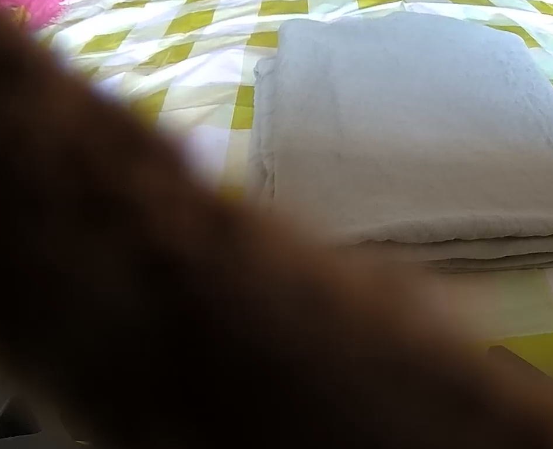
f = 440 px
[INFO] deeper of the surface at [324, 222] and the surface at [247, 139]: The surface at [247, 139].
[INFO] the surface at [236, 99] behind the surface at [543, 195] (depth): 11.4 cm.
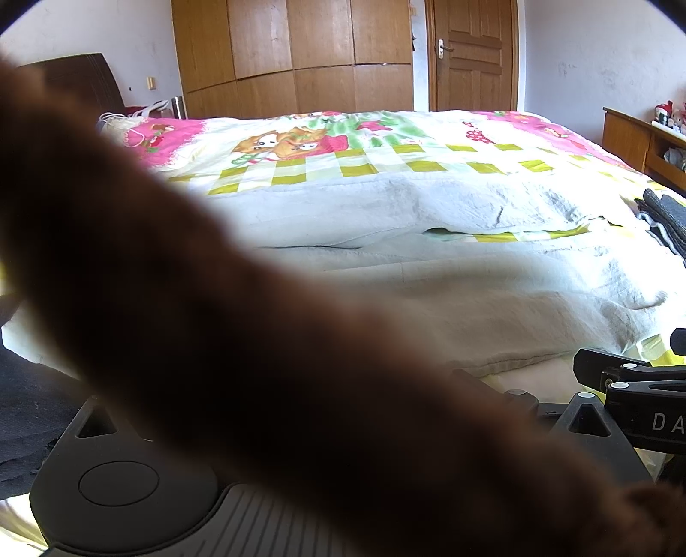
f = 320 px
[INFO] deeper of the surface at [240, 190] and the surface at [392, 250]: The surface at [240, 190].
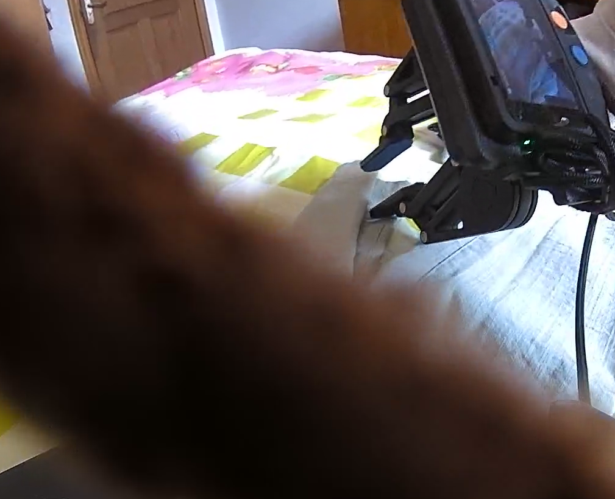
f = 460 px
[INFO] deeper of the surface at [335, 148] and the surface at [137, 28]: The surface at [137, 28].
